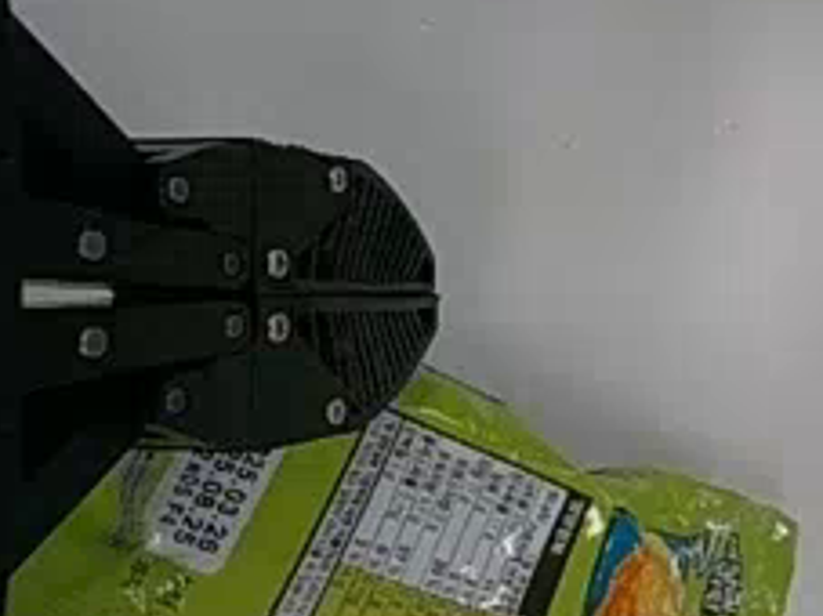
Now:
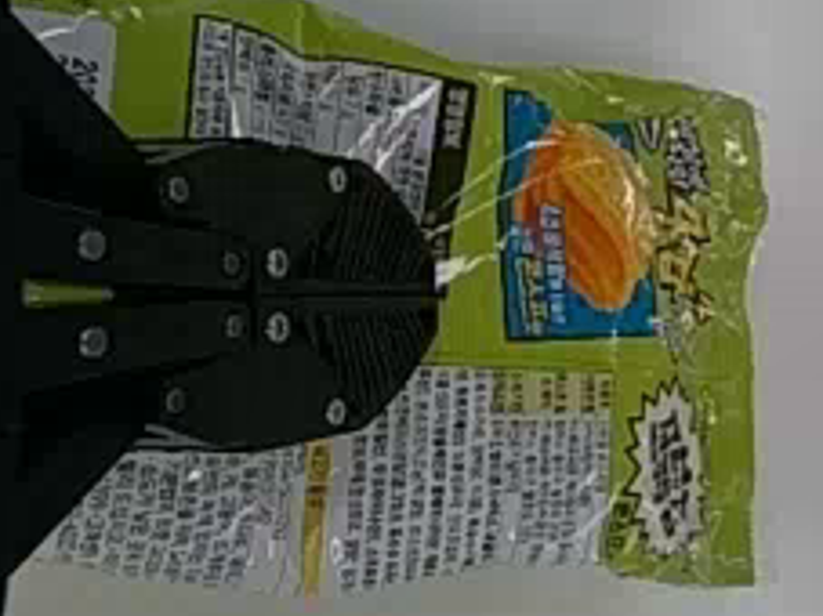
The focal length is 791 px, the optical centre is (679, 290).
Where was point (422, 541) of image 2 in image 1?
out of view
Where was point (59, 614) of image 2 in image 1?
out of view
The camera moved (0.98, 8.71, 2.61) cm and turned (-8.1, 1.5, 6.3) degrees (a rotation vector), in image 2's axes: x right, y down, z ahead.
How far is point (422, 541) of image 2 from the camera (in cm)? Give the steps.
Match in image 1: out of view, so can't triangulate
Depth by eye ≈ 19.4 cm
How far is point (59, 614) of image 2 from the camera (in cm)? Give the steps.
Match in image 1: out of view, so can't triangulate
Depth by eye ≈ 18.7 cm
